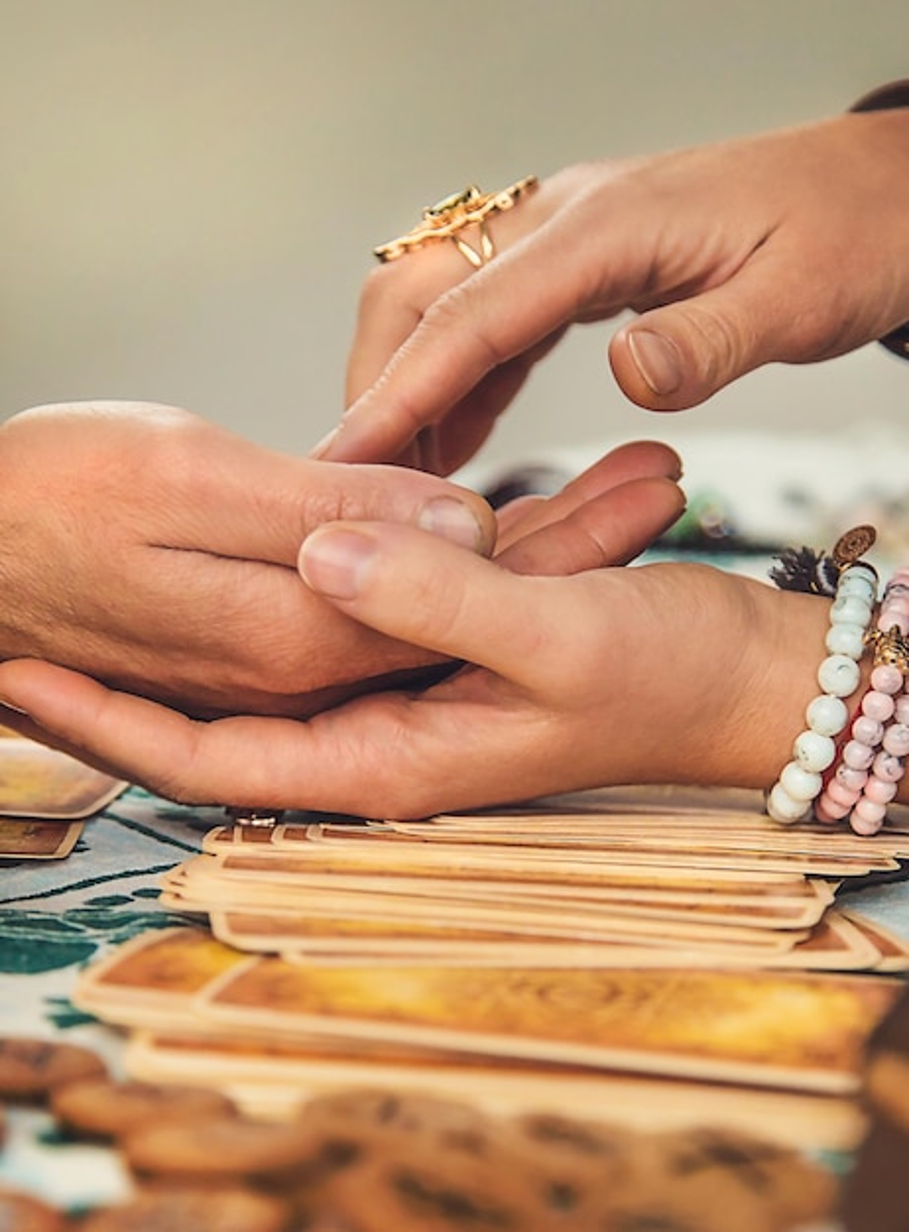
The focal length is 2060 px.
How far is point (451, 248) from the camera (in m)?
0.62
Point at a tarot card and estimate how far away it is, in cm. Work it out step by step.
Pixel: (490, 1085)
Opposite edges: (124, 1055), (862, 1120)
Size in pixels = √((862 − 124)² + (1120 − 1055)²) = 741 px
Physical size ≈ 11.5 cm
Depth = focal length × physical size / size in pixels = 2060 × 11.5 / 741 = 32.0 cm
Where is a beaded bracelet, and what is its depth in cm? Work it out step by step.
Pixel: (833, 668)
Opposite edges: (801, 817), (848, 534)
Size in pixels = √((848 − 801)² + (817 − 534)²) = 287 px
Physical size ≈ 6.7 cm
Depth = focal length × physical size / size in pixels = 2060 × 6.7 / 287 = 48.1 cm
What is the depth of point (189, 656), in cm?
48.0
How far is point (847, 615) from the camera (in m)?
0.48
